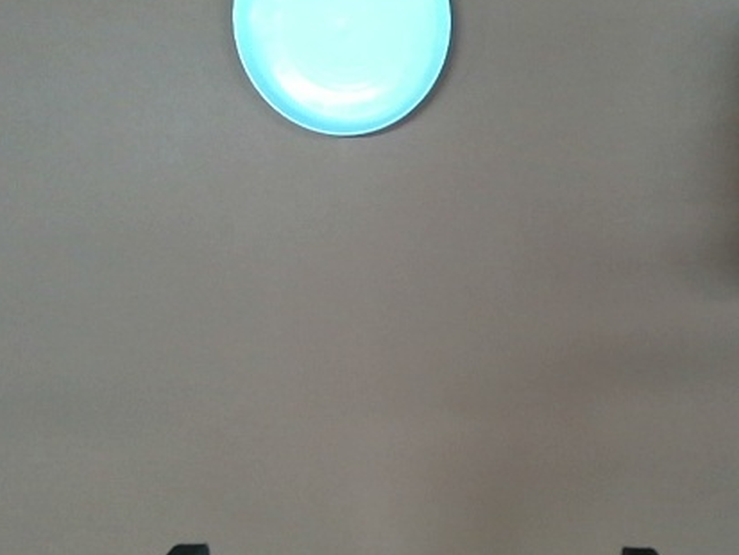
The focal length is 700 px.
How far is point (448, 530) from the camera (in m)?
0.712
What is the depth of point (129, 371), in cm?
67.6
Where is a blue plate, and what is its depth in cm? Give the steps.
Location: (342, 17)
Endpoints: (233, 19), (450, 19)
Size in pixels = 450 - 233 = 217 px
Actual size ~ 18.4 cm
Depth = focal length * actual size / size in pixels = 700 * 18.4 / 217 = 59.4 cm
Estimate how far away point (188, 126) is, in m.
0.623
